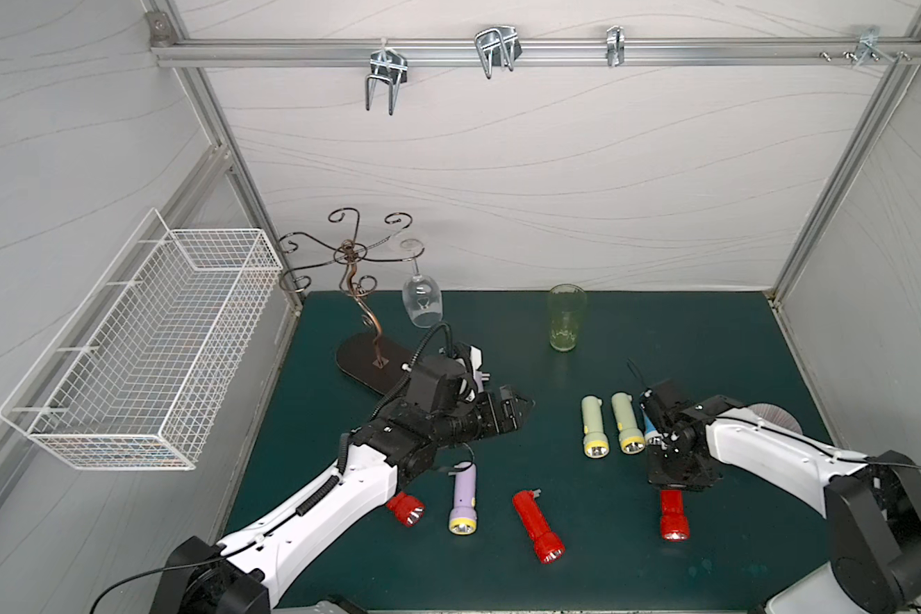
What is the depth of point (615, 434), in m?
0.99
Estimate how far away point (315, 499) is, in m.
0.49
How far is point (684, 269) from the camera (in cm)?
122.5
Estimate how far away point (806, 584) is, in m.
0.58
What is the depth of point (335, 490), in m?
0.51
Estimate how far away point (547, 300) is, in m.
1.05
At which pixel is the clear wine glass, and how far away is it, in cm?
(424, 294), 91.5 cm
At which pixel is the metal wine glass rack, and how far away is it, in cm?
(349, 254), 85.9 cm
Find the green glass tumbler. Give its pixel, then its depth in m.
(567, 303), 1.070 m
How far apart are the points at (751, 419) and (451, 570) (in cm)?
54.4
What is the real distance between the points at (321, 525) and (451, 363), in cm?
25.4
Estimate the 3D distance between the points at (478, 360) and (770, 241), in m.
0.79
